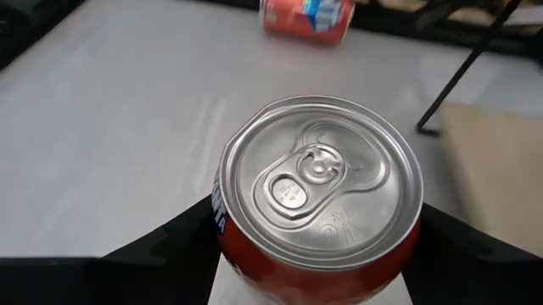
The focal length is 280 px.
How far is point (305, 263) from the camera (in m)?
0.068
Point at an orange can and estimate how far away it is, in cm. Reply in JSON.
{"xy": [314, 19], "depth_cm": 36.2}
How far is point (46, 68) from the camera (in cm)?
30.3
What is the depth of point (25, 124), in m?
0.256
